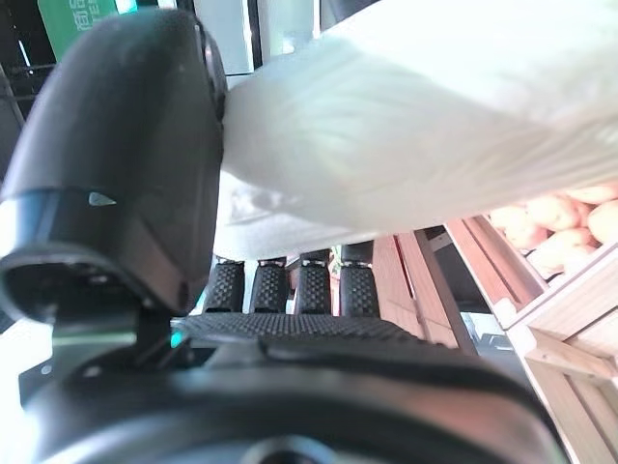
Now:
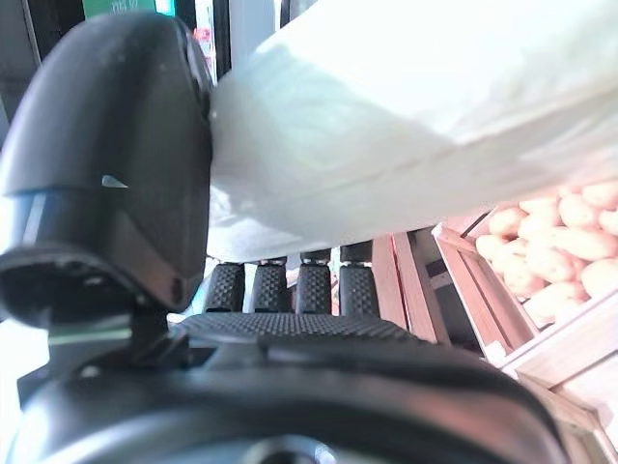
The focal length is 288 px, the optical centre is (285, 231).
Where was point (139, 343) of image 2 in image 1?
on the gripper
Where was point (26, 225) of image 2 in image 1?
moved
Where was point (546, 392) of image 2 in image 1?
[560, 344]
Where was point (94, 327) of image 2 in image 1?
moved
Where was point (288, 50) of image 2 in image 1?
moved
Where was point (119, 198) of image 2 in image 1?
on the gripper
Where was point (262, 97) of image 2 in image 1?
moved
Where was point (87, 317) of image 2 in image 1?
on the gripper
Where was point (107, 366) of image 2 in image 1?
on the gripper
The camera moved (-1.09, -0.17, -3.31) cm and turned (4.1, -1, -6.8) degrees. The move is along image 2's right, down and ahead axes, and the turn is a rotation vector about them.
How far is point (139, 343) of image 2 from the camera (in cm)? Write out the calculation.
Match in image 1: it moves with the camera, so can't triangulate
Depth by eye ≈ 5.3 cm
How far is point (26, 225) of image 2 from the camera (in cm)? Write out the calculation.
Match in image 1: it moved, so can't triangulate
Depth by eye ≈ 4.4 cm
